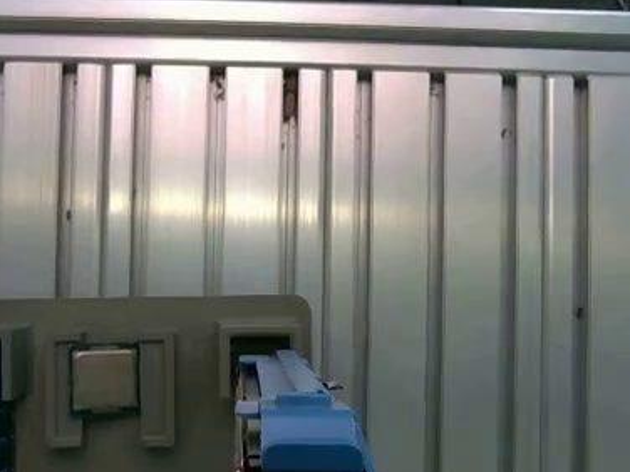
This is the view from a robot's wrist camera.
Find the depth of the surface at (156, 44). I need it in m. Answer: That's 0.36m.
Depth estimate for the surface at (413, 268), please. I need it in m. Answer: Looks like 0.37m.
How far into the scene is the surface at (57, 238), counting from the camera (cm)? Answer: The camera is 35cm from the surface at (57, 238).
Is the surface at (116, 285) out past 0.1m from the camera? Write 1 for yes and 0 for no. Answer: 1
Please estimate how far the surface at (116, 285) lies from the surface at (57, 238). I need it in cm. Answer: Roughly 4cm in a straight line.
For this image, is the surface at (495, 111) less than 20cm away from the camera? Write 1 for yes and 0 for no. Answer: 0
